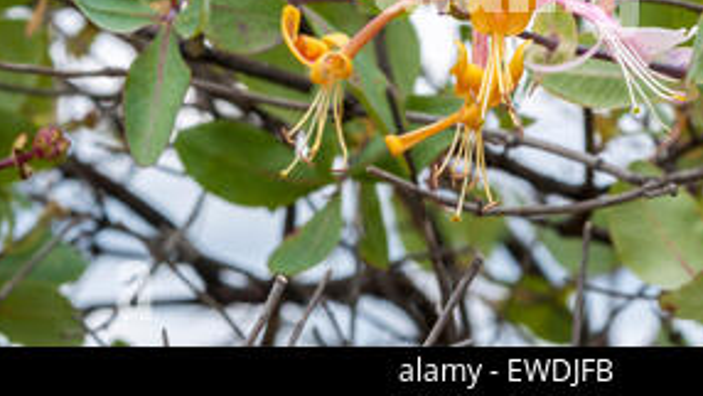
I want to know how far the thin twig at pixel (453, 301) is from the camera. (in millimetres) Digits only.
325
